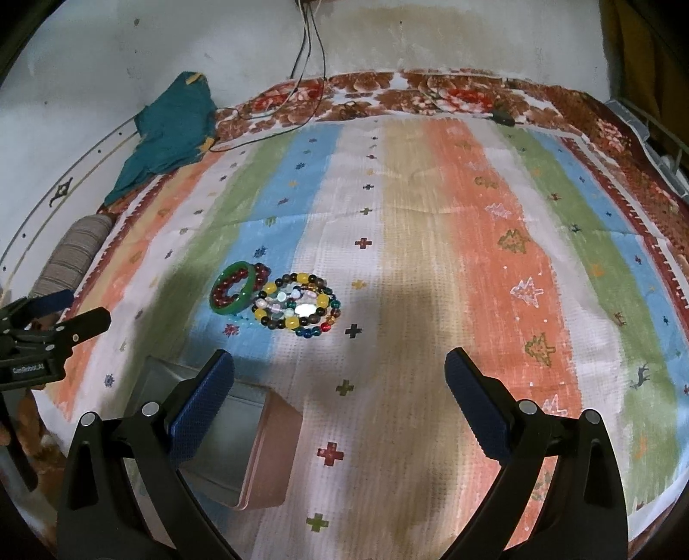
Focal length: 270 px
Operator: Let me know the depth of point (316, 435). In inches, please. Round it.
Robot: 7in.
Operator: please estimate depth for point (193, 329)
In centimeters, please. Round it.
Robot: 28cm.
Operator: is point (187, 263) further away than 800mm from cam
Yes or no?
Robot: No.
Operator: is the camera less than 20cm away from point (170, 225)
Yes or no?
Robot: No.
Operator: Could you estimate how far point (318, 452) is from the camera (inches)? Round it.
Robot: 7in.
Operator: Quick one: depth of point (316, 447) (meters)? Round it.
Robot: 0.18m.
